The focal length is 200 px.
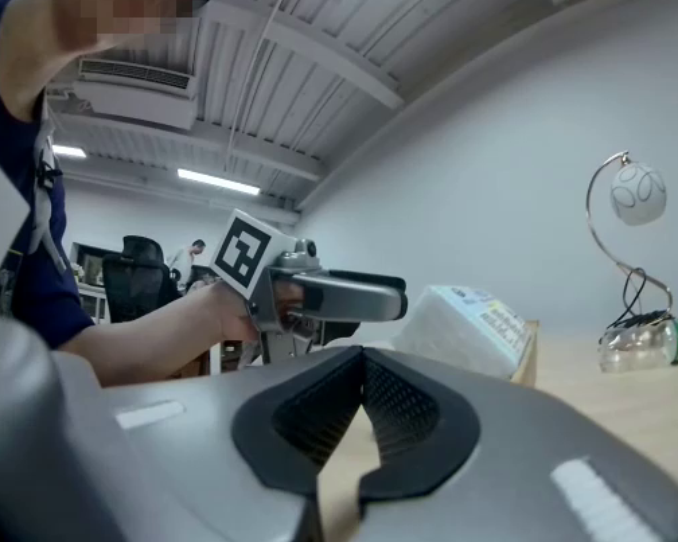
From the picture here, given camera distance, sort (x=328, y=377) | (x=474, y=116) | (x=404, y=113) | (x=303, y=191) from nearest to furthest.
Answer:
(x=328, y=377), (x=474, y=116), (x=404, y=113), (x=303, y=191)

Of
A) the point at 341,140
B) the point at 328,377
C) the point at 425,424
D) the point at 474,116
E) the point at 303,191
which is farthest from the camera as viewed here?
the point at 303,191

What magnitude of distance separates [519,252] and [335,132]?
8.128ft

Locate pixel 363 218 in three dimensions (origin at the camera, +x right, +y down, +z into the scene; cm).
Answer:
(26.1, -56.0, 210.3)

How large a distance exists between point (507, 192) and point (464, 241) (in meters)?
0.408

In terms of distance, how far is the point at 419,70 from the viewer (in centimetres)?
127.3

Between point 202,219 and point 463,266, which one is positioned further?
point 202,219

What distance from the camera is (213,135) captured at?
6.938ft

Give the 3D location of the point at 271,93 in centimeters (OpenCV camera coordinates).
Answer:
(-80.1, -190.2, 171.2)

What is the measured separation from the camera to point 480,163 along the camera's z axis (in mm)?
1023

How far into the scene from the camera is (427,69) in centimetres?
120.2

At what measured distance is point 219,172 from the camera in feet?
9.974

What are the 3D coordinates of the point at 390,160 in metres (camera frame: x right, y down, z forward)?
(0.491, -1.075, 1.760)

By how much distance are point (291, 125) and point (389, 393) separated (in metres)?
2.915

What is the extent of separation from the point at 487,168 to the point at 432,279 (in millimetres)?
852

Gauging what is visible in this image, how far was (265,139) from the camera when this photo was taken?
245.4 centimetres

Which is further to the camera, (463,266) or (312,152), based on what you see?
(312,152)

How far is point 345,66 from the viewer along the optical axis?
47.72 inches

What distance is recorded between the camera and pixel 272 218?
3.748 meters

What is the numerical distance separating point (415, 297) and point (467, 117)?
144.6 centimetres

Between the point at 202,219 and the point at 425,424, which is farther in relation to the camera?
the point at 202,219

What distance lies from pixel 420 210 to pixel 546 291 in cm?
104.4

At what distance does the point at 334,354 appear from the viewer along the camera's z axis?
9.6 cm
